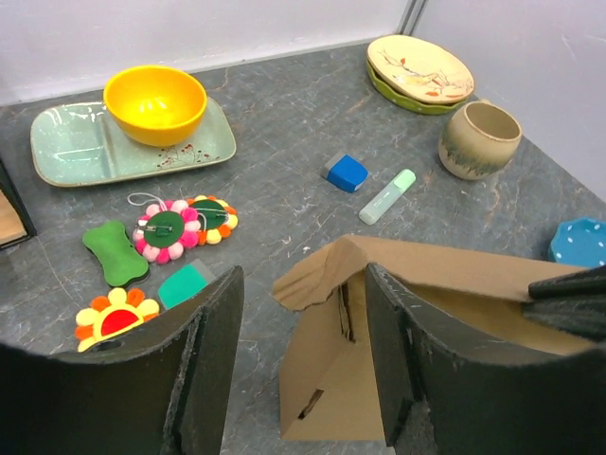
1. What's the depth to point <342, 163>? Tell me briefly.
Estimated at 49.2 cm.
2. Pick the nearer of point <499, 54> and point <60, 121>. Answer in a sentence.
Point <60, 121> is closer to the camera.
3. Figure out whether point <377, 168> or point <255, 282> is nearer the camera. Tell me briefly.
Going with point <255, 282>.
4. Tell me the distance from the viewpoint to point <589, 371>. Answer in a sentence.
Its depth is about 3.5 cm.
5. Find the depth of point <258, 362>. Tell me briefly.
Estimated at 34.5 cm.
